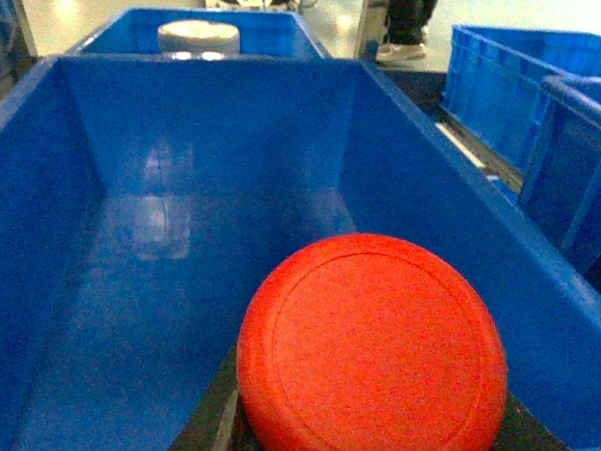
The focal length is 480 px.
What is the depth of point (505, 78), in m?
0.79
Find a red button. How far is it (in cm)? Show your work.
Position in the image: (372, 360)
Edges: (236, 365), (506, 365)
Span in the image = 506 - 236 = 270 px
Real span ≈ 3.7 cm
Depth = focal length · real span / span in the image = 480 · 3.7 / 270 = 6.6 cm
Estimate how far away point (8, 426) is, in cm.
33.0
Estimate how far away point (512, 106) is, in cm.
77.1
